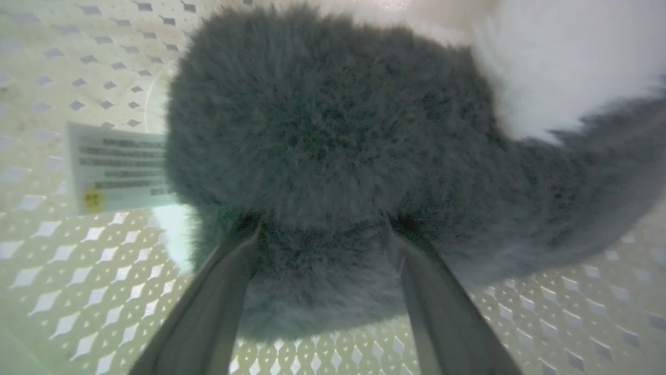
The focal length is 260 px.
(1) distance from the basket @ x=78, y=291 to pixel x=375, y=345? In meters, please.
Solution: 0.15 m
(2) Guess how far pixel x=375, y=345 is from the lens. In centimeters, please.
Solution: 14 cm
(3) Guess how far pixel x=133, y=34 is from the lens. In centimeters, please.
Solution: 13 cm
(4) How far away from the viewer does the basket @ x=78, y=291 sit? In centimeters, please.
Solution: 11 cm
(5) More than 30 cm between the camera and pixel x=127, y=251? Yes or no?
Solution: no
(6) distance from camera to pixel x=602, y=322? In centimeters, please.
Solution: 10 cm
